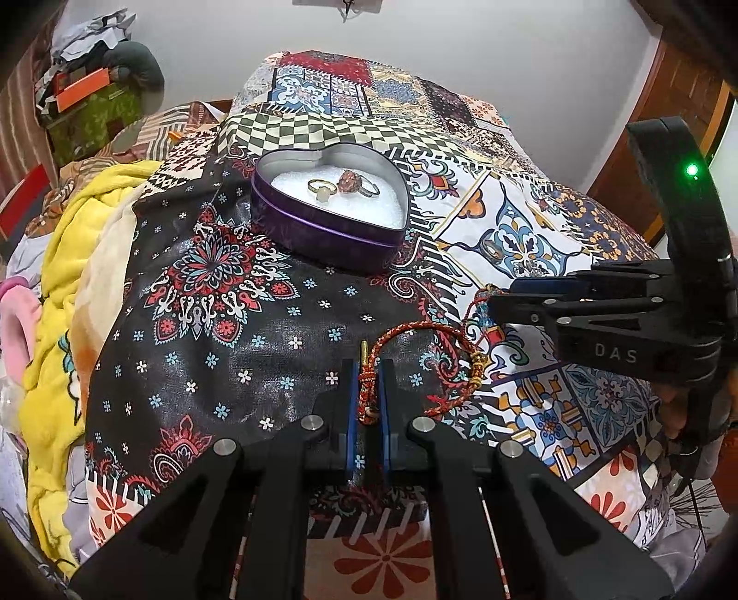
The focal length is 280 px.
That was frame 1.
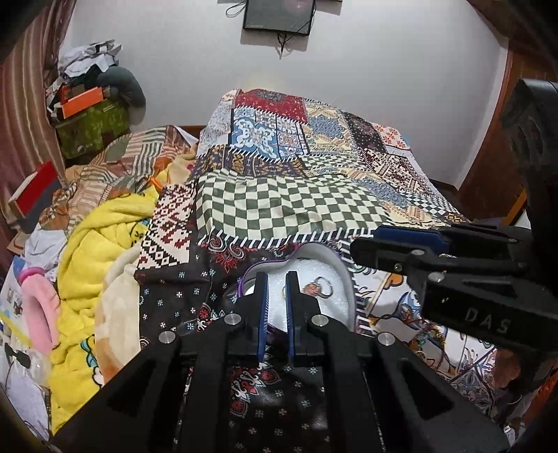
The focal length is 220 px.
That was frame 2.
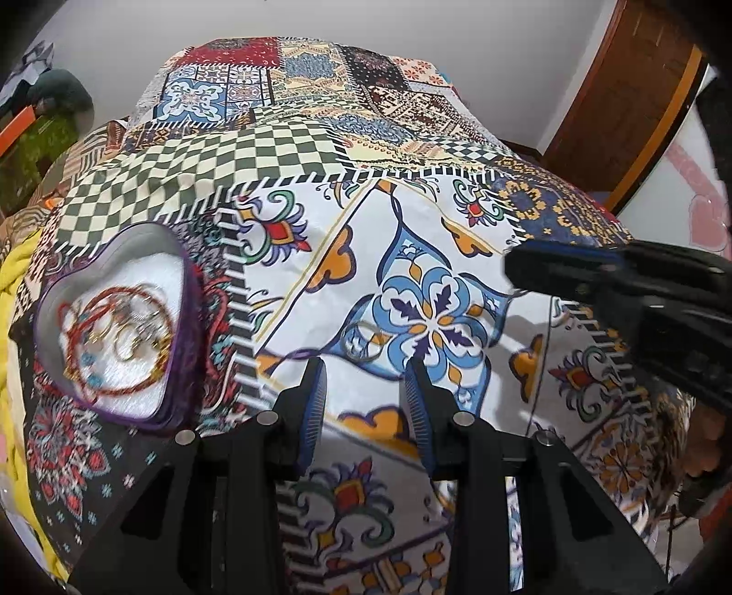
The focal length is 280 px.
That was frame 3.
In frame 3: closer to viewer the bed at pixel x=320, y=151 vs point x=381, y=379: point x=381, y=379
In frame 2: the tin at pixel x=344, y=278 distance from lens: 7.3 inches
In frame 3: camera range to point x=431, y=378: 5.4 inches
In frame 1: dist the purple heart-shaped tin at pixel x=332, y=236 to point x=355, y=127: 7.1 inches
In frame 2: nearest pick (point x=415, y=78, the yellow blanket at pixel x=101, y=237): the yellow blanket at pixel x=101, y=237
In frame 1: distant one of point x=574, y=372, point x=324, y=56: point x=324, y=56
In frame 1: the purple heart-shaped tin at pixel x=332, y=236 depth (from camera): 5.6 inches
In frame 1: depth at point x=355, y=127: 10.0 inches
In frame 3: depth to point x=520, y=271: 4.1 inches
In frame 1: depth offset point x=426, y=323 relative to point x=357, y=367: 1.3 inches
